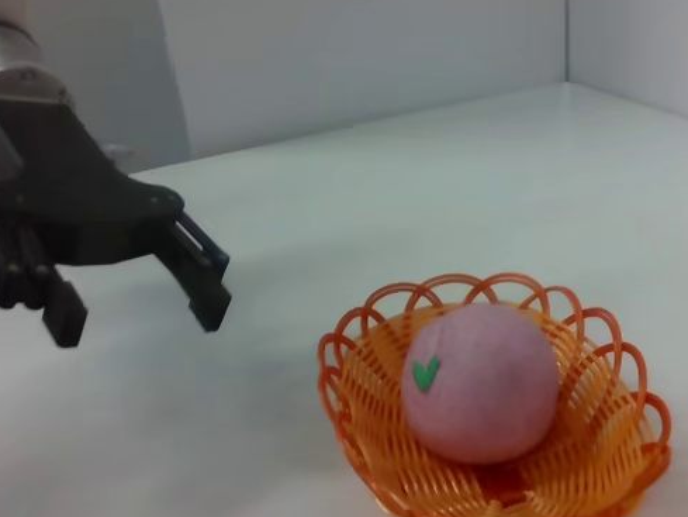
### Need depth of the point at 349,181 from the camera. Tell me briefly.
Looks like 70.0 cm.

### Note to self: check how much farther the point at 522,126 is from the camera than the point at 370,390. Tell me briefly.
Around 40.9 cm deeper.

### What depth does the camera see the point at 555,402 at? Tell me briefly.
32.0 cm.

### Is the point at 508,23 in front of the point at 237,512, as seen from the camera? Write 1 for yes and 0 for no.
0

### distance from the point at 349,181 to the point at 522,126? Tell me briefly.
Approximately 18.3 cm.

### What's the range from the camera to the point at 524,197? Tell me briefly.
Roughly 60.8 cm from the viewpoint.

